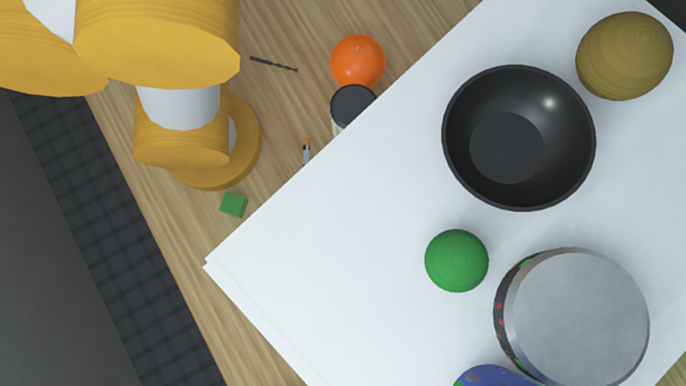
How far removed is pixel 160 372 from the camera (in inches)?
48.06

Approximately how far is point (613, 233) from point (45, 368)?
3.109 ft

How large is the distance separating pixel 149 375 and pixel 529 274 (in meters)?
1.138

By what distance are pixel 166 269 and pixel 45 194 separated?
1.140ft

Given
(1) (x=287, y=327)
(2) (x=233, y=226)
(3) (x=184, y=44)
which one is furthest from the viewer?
(2) (x=233, y=226)

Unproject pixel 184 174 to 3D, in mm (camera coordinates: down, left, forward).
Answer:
(-23, 195, 640)

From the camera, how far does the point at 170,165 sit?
575 millimetres

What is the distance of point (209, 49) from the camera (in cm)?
31.4

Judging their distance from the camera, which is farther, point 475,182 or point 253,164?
point 253,164

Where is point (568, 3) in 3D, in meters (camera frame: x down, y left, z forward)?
(-0.138, -0.164, 0.379)

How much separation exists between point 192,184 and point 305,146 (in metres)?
0.149

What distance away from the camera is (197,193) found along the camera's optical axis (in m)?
0.671

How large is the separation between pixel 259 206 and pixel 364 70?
0.706 ft

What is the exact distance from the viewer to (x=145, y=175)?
677 millimetres

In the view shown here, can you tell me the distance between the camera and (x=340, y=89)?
55.2cm

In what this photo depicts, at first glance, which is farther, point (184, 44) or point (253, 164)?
point (253, 164)

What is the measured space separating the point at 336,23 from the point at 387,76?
0.339 ft

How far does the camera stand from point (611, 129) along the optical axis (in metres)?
0.360

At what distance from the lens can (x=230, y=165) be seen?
641 mm

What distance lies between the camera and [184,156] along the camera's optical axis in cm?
54.4

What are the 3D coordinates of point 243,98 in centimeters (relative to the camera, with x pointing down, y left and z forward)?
(-12.6, 13.3, 69.5)

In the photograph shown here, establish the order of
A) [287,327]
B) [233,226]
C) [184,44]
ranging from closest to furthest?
1. [184,44]
2. [287,327]
3. [233,226]

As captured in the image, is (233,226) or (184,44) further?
(233,226)
